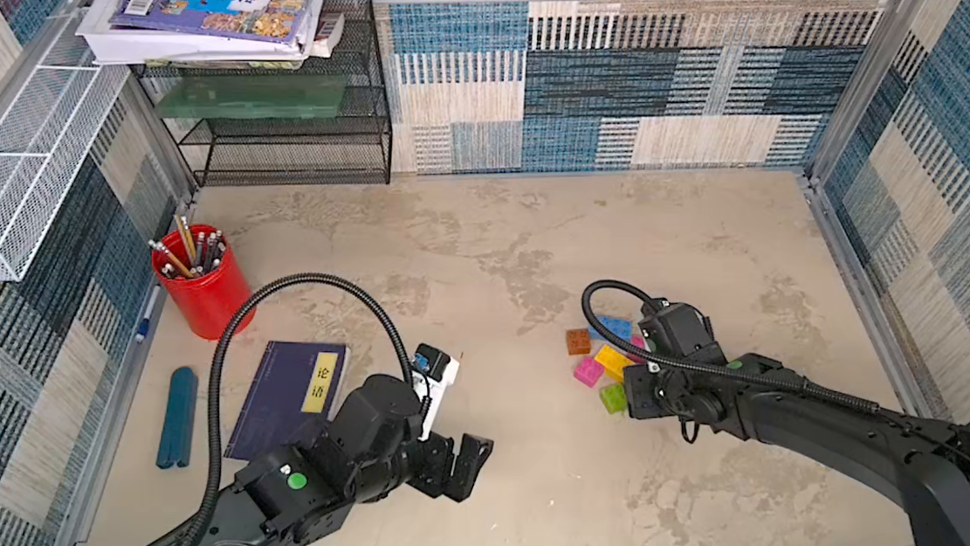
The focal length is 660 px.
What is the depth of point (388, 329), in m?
0.675
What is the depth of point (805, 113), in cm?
117.8
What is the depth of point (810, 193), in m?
1.233
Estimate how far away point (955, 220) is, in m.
0.925
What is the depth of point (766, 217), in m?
1.180
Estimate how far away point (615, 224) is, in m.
1.165
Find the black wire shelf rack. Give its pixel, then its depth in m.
(326, 115), 0.962 m
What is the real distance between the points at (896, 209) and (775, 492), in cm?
50.7
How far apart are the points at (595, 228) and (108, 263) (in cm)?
79.5
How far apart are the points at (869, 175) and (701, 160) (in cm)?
27.9
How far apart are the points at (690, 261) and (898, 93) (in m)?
0.410
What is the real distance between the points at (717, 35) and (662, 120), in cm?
18.0
